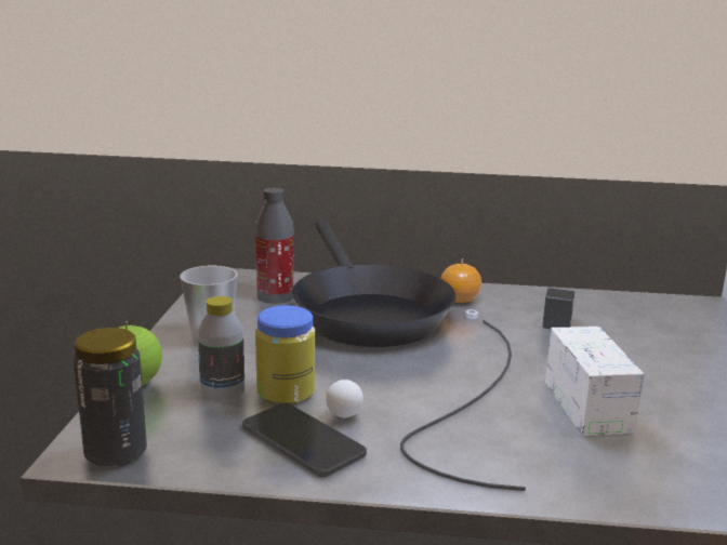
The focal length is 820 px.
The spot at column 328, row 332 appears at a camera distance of 113.7 cm.
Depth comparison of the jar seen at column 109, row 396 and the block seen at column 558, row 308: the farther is the block.
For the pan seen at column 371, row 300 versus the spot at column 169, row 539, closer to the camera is the pan seen at column 371, row 300.
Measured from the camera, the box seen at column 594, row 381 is 89.6 cm away.
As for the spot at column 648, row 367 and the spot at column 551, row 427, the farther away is the spot at column 648, row 367.
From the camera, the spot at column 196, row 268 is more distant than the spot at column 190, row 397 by 15.2 cm.
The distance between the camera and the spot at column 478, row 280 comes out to 126.7 cm.
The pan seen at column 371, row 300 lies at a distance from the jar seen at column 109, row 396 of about 54.2 cm.
